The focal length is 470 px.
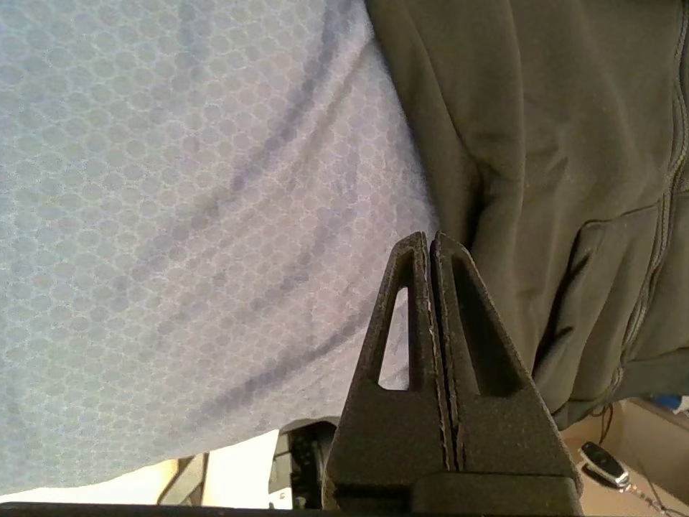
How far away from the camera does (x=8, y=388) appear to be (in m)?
0.197

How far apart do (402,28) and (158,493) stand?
24.92 inches

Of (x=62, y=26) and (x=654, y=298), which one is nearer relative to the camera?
(x=62, y=26)

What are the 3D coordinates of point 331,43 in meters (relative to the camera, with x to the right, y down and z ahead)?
(-0.005, -0.093, 0.204)

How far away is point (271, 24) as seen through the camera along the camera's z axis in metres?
0.193

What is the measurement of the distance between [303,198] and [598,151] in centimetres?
18.9

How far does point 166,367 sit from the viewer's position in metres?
0.219

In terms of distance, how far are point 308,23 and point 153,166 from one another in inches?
3.42

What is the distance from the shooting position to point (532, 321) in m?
0.291

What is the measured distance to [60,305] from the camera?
0.628 feet

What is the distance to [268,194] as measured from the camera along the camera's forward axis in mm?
209

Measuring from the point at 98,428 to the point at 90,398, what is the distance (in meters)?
0.019

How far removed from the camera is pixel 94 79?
0.174 metres

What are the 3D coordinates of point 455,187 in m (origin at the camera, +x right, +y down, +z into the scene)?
(0.057, -0.036, 0.234)

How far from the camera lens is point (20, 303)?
0.186 m

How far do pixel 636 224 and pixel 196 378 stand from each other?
30.1cm

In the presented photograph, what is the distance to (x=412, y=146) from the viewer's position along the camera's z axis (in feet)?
0.772

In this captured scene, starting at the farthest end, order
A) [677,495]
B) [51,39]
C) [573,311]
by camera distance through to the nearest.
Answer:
[677,495]
[573,311]
[51,39]

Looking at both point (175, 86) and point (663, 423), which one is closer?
point (175, 86)

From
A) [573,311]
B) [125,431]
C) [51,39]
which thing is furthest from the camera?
[573,311]

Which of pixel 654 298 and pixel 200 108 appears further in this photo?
pixel 654 298

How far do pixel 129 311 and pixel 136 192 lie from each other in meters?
0.051

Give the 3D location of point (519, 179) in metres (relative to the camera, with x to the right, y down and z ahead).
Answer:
(0.086, -0.039, 0.224)
